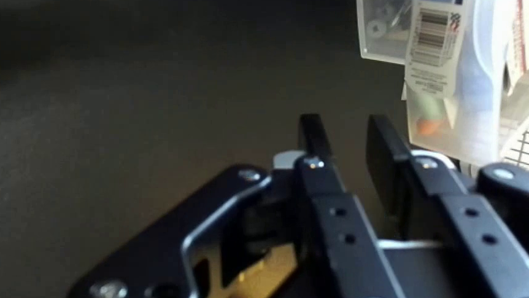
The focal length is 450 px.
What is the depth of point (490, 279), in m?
0.08
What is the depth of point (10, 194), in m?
0.20
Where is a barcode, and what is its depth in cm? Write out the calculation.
Location: (431, 39)
Edges: (427, 63), (437, 10)
Apparent size = sqrt((437 - 427)**2 + (63 - 10)**2) = 54 px
Real size ~ 2.4 cm
Distance from the camera = focal length * real size / apparent size = 450 * 2.4 / 54 = 20.0 cm
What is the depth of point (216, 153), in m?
0.29
